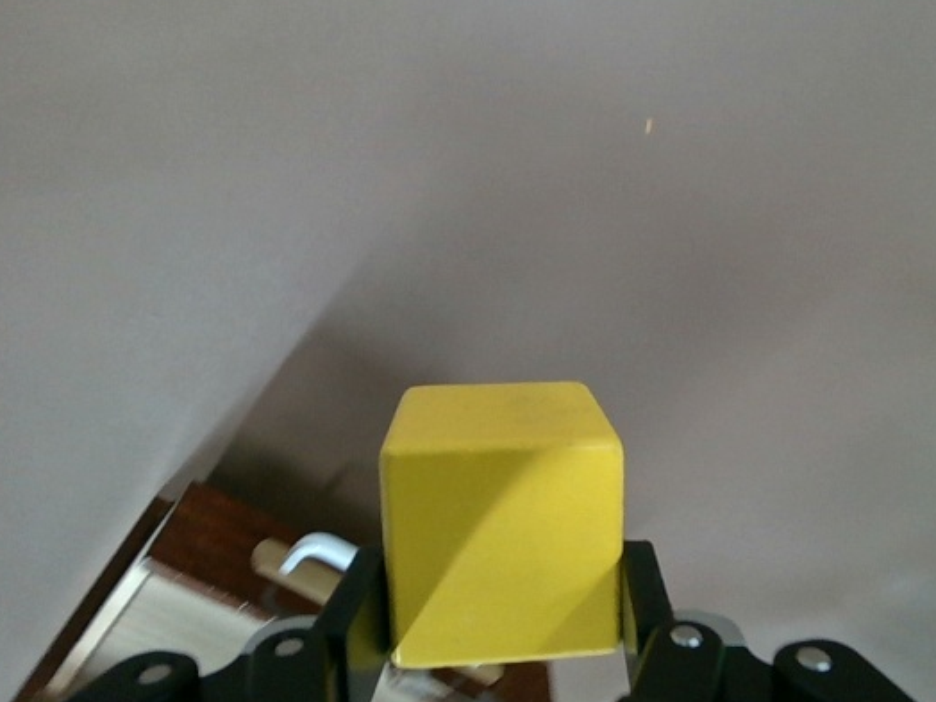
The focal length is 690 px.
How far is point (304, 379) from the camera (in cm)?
57.1
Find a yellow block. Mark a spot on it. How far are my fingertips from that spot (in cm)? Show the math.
Where the fingertips would meet: at (505, 574), depth ≈ 16.4 cm
Yellow block: at (501, 476), depth ≈ 13.8 cm
Ahead = object depth - fingertip depth = 13.8 - 16.4 = -2.6 cm
Right of the fingertips ≈ 0.1 cm
Down from the fingertips ≈ -2.9 cm
Distance = sqrt(ahead^2 + right^2 + down^2) = sqrt((-2.6)^2 + 0.1^2 + (-2.9)^2) = 3.9 cm
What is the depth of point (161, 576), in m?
0.429
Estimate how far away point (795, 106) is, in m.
0.494
